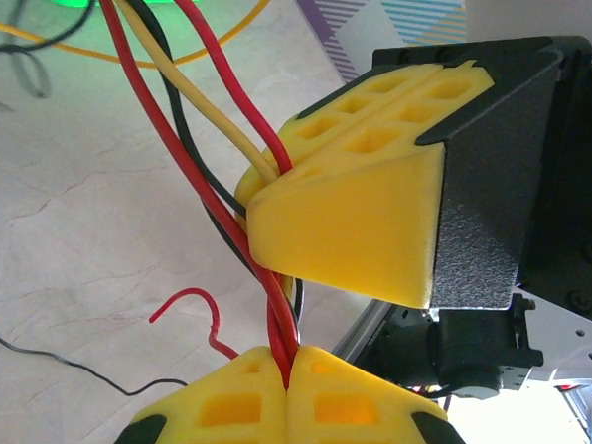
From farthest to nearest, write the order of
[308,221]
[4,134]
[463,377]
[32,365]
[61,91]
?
[463,377] > [61,91] > [4,134] > [32,365] > [308,221]

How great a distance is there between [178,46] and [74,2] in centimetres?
10.0

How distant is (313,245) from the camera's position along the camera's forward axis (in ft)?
0.254

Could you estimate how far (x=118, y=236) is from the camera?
0.934 feet

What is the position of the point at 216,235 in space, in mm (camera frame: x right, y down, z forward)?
(-71, 12, 343)

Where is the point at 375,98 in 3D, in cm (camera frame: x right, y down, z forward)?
(2.0, -3.1, 9.9)

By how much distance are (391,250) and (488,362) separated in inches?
11.89

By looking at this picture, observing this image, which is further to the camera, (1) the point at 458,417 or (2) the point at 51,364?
(1) the point at 458,417

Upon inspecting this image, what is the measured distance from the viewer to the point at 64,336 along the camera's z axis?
241 mm

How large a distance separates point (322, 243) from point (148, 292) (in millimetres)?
244

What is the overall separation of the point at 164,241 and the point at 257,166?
0.806 ft

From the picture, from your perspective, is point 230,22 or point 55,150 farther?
point 230,22

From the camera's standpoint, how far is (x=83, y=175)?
0.283 meters

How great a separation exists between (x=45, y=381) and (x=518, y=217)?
0.860 feet

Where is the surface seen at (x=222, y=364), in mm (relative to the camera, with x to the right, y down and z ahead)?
(-59, 112, 305)

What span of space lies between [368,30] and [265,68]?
9.31 inches

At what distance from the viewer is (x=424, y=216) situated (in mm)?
70

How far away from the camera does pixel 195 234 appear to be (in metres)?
0.328

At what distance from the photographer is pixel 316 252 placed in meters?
0.078

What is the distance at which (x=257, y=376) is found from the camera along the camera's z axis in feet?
0.250

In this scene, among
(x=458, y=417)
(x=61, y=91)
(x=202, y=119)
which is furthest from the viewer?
(x=458, y=417)

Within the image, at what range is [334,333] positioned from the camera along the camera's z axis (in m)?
0.397

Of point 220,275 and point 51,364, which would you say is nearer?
point 51,364
